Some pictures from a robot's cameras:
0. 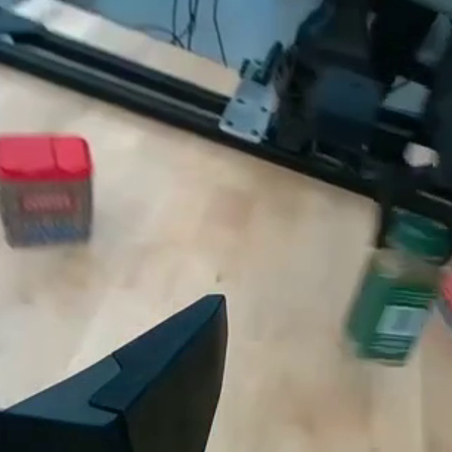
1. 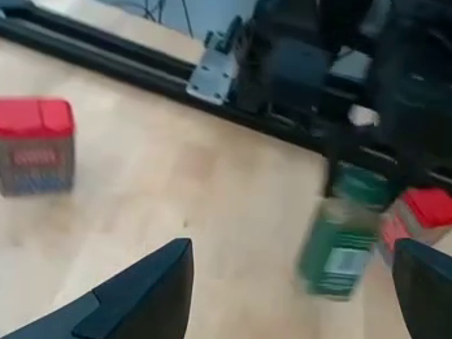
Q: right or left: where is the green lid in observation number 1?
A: right
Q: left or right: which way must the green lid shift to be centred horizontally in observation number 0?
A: left
